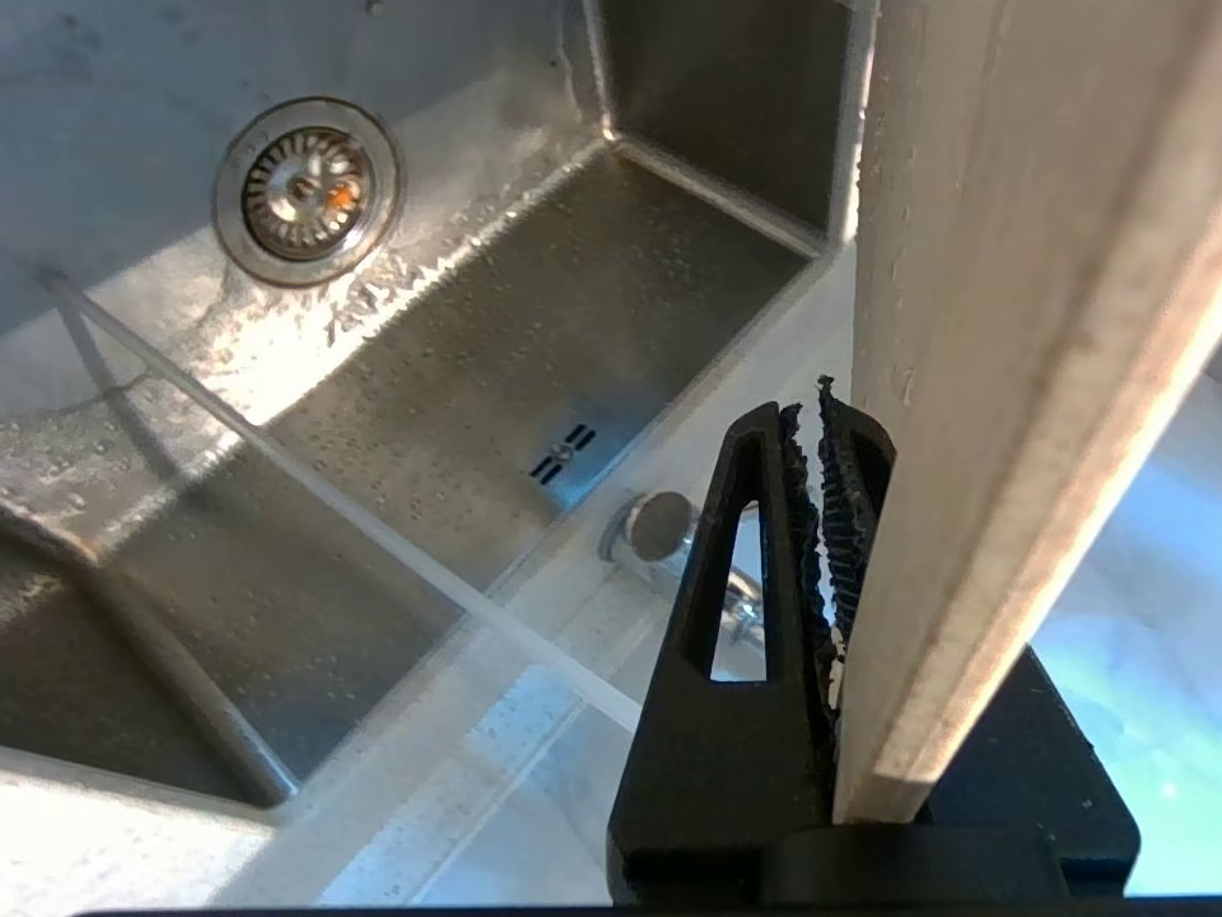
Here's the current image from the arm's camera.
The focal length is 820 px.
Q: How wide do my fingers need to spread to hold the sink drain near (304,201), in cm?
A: 11.0 cm
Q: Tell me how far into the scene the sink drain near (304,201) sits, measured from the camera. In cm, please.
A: 48.8 cm
